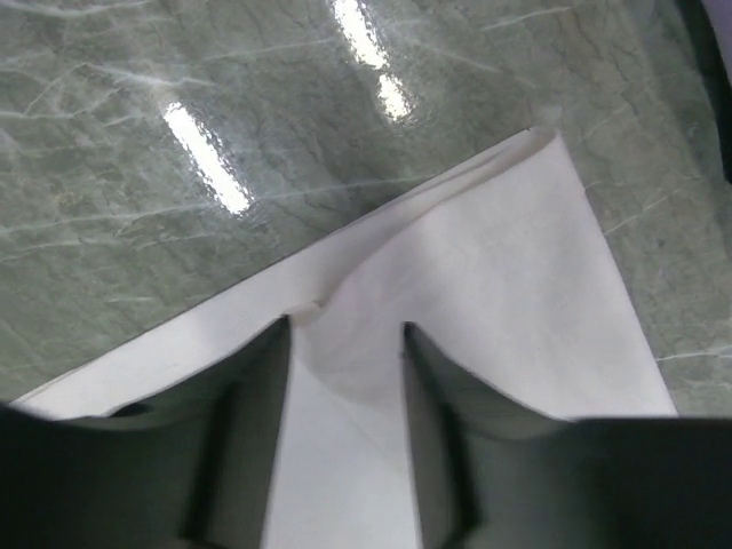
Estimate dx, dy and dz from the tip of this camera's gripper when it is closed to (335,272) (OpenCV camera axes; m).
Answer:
(-0.006, -0.020, 0.037)

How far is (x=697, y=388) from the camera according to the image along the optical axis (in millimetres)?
219

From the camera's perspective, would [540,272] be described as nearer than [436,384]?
No

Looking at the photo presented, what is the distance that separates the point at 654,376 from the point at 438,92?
6.72 inches

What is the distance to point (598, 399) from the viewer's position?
218mm

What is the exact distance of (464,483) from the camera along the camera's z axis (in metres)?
0.061

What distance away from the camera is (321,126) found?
0.165 metres

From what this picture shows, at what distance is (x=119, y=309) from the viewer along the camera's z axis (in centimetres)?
18.7

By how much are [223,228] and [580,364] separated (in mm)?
172

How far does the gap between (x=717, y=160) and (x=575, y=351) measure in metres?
0.097

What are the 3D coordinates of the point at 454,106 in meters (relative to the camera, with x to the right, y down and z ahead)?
(0.033, -0.063, 0.165)

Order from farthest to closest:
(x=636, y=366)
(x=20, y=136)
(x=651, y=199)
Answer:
1. (x=636, y=366)
2. (x=651, y=199)
3. (x=20, y=136)

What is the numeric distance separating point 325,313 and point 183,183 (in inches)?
3.02

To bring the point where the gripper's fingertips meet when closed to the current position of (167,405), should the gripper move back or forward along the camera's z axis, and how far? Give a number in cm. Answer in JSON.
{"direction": "back", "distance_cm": 7.2}

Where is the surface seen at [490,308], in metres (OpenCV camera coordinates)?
(0.055, 0.014, 0.196)

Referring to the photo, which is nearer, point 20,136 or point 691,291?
point 20,136

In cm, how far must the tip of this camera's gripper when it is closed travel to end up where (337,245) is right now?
4.5

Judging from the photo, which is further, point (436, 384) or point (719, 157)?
point (719, 157)

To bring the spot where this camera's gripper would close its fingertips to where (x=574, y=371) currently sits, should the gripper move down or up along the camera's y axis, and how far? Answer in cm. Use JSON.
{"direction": "down", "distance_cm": 2.7}

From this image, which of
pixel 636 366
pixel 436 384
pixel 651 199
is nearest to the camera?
pixel 436 384

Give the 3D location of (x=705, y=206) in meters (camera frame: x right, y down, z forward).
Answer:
(0.142, -0.030, 0.184)

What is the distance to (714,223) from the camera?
187 mm

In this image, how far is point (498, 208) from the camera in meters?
0.180

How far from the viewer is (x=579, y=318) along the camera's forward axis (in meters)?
0.201

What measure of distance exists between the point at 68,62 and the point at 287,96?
0.248 ft

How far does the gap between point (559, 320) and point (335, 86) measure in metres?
0.138

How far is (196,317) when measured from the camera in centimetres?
19.0
